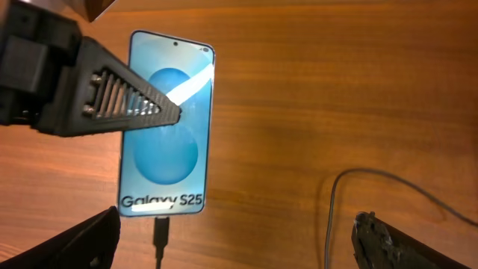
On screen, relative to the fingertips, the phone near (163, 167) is higher.
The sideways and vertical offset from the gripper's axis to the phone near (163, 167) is 6.0 cm to the left and 3.6 cm down.
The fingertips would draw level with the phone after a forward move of 9.6 cm.
